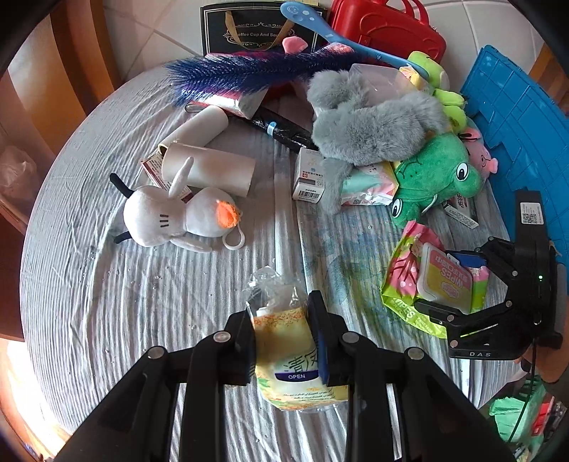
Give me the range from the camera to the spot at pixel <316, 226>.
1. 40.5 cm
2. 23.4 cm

2

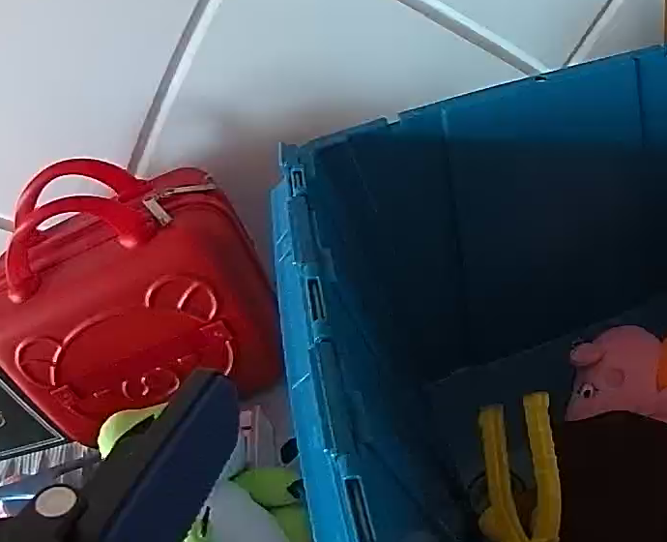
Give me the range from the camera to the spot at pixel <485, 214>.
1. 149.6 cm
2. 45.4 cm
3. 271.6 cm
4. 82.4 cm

2

